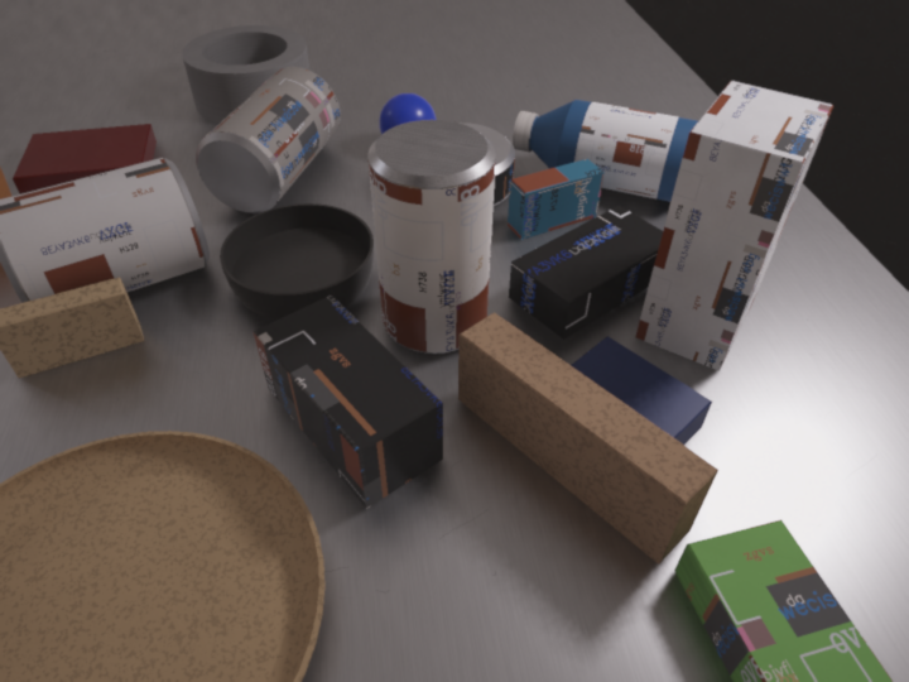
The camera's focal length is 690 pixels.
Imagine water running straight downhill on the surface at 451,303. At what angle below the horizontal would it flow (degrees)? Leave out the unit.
90
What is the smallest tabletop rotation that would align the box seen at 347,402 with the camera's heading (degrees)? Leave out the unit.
39
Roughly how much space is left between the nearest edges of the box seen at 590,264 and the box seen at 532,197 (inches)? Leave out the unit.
1.2
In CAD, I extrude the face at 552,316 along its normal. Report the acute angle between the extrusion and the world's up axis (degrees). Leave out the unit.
90
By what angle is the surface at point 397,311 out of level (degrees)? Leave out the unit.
90
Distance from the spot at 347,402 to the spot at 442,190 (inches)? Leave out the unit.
4.4
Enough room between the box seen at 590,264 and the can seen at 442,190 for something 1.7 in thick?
No
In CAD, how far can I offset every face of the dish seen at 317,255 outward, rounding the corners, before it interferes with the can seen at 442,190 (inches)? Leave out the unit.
0.8
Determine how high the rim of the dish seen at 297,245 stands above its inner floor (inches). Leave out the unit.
0.7
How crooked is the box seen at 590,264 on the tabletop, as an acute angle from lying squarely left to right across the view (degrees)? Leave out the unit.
39
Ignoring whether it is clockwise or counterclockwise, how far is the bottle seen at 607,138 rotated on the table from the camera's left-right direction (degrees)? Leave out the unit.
21
